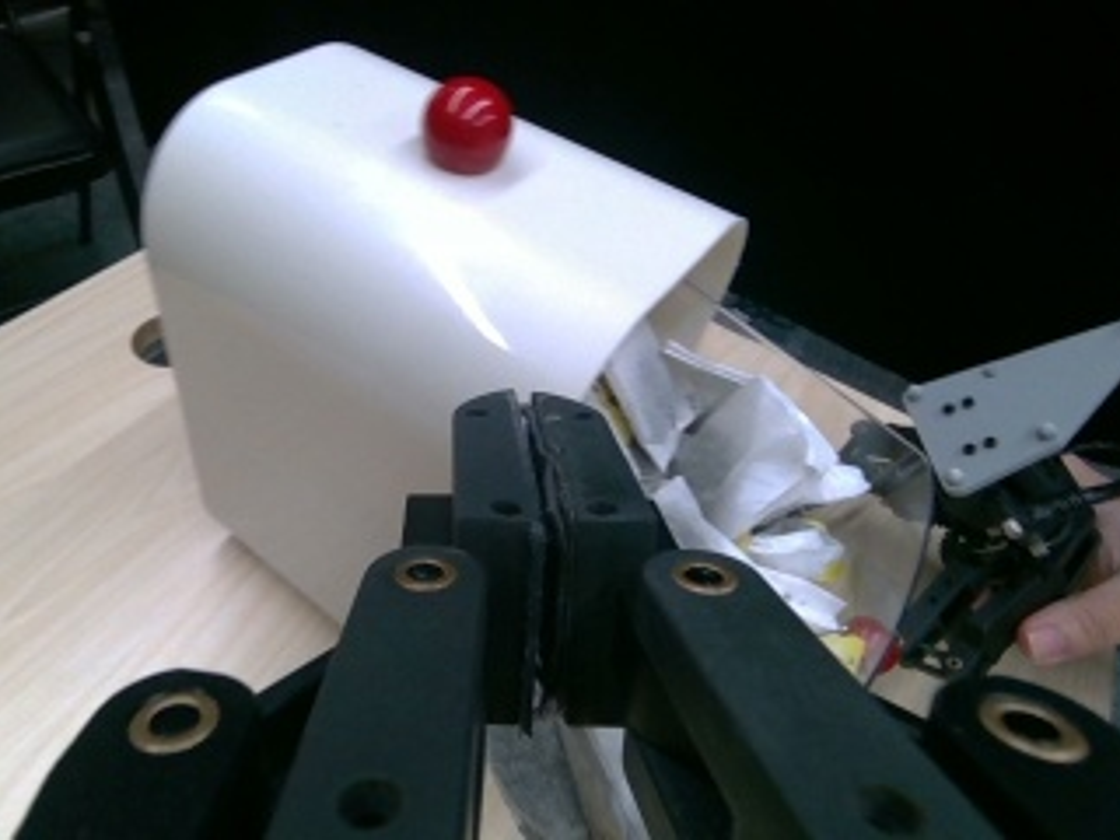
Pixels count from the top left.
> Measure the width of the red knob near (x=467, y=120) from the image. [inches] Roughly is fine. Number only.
1
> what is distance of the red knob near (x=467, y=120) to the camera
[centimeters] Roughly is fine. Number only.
20
